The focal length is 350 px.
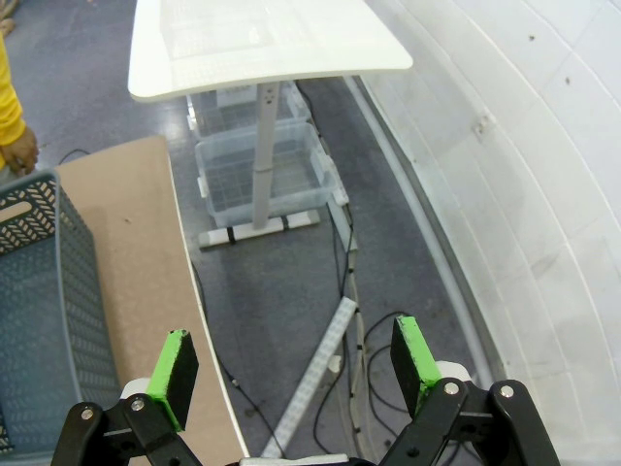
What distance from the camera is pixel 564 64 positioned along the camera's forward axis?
678 millimetres

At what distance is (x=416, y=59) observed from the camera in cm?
131.2

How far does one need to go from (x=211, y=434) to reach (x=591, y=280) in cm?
101.7

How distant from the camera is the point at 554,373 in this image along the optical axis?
955 mm

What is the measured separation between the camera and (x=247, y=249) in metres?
1.40

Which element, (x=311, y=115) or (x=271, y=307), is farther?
(x=311, y=115)

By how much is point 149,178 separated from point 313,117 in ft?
4.58

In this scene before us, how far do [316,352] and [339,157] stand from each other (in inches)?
35.47

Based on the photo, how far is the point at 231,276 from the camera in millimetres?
1346

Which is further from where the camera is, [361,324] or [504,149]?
[361,324]

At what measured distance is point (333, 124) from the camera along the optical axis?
172.4cm

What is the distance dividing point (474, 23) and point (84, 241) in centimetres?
124.0

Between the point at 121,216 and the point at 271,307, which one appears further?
the point at 271,307

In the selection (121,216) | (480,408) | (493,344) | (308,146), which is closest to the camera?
(480,408)

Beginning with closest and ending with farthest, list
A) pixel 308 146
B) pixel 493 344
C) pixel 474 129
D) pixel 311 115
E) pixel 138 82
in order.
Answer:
pixel 138 82, pixel 474 129, pixel 493 344, pixel 308 146, pixel 311 115

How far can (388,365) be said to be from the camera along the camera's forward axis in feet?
4.18

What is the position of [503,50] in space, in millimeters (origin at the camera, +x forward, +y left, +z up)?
(870, -600, 598)

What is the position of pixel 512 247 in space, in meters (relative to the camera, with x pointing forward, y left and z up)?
(1.089, -0.701, -0.015)

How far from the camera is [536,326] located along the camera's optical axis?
1034mm

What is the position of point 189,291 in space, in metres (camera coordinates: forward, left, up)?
(0.410, 0.147, -0.060)

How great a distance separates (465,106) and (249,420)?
54.01 inches

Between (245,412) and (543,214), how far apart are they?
1.20 metres

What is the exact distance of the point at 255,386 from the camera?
3.904 feet
